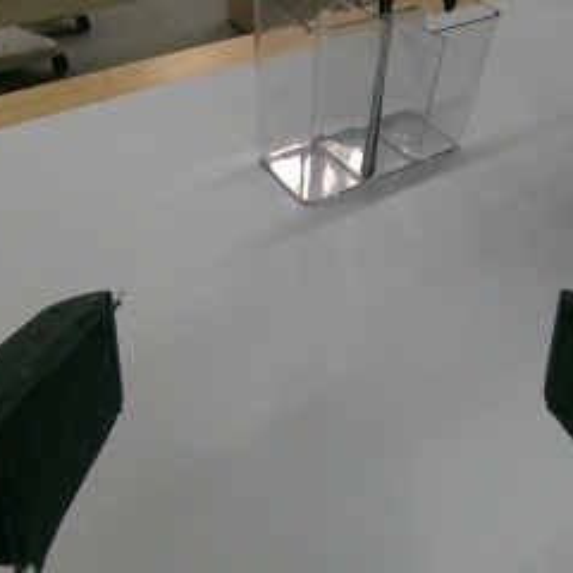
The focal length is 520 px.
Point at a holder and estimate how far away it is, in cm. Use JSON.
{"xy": [368, 70], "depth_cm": 25.6}
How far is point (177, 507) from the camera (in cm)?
18.5
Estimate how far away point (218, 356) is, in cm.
22.9
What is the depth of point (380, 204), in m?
0.304
